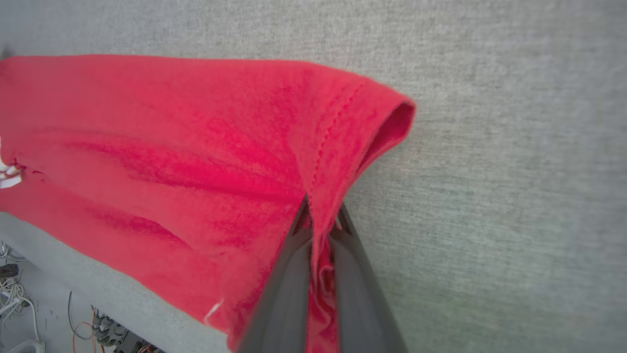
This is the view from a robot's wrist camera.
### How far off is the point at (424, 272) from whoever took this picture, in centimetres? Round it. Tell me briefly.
In this image, the depth of the point at (424, 272) is roughly 10 cm.

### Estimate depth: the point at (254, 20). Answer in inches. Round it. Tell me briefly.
In this image, the depth of the point at (254, 20) is roughly 5 in.

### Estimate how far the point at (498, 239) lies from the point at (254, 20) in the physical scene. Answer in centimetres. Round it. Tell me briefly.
The distance separating the point at (254, 20) and the point at (498, 239) is roughly 15 cm.

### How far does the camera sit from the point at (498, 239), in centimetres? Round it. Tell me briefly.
The point at (498, 239) appears at a camera distance of 9 cm.

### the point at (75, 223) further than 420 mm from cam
no

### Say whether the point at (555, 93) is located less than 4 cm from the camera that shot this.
no

